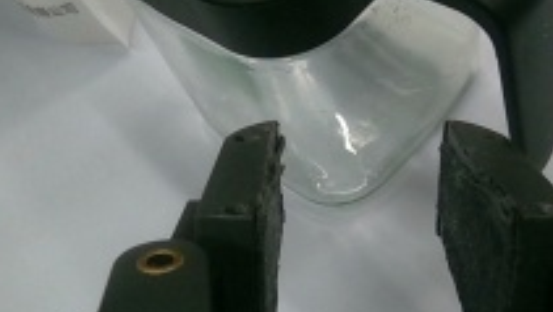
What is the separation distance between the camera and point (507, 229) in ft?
0.233

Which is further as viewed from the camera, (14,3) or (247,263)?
(14,3)

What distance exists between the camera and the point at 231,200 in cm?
7.6

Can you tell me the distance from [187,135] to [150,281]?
4.98 inches

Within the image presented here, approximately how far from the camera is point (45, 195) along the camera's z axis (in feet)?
0.636

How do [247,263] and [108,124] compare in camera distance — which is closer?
[247,263]

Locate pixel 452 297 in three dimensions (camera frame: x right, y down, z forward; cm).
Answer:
(4.4, 3.5, 13.9)

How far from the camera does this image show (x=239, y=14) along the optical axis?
95 millimetres

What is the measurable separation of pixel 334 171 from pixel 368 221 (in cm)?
1.9

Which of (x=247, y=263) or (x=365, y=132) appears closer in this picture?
(x=247, y=263)

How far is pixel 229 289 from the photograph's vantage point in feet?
0.243

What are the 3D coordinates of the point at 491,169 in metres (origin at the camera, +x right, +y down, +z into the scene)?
(0.031, 0.002, 0.081)

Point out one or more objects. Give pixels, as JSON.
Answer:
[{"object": "jar", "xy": [313, 87]}]

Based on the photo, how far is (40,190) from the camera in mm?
195

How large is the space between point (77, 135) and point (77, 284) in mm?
56

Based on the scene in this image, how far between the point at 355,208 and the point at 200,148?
0.185ft

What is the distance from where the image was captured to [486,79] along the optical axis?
0.169m

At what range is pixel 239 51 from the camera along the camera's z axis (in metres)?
0.104
